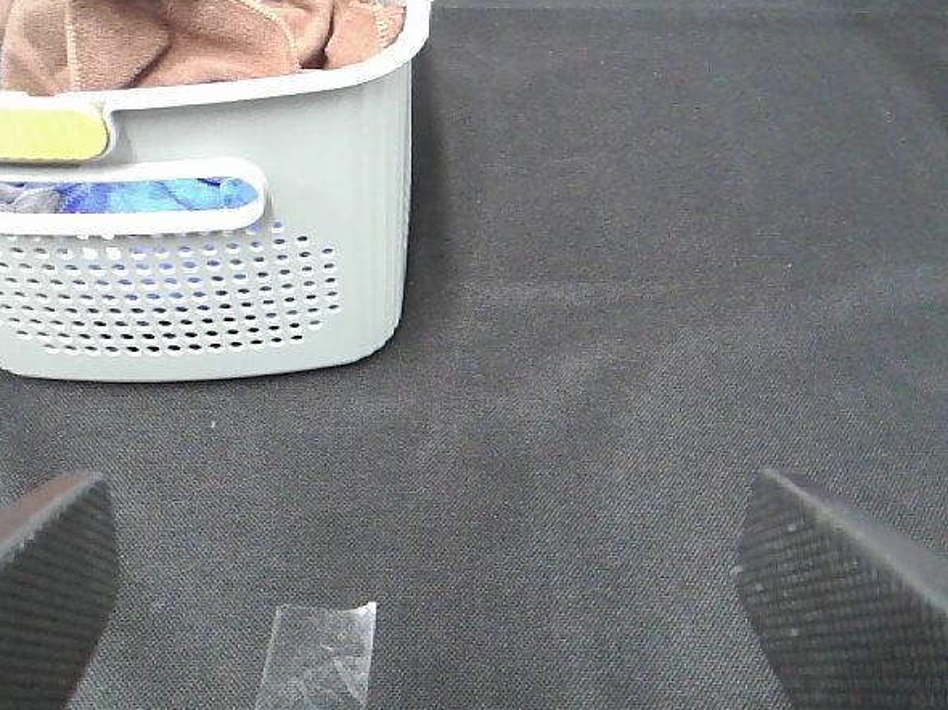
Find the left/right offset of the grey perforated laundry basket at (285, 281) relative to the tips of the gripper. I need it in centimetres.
left: 6.5
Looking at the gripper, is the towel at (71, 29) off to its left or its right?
left
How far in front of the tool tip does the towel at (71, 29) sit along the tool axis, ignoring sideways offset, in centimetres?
36.2
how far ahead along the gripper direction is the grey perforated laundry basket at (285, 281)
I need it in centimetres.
25.8
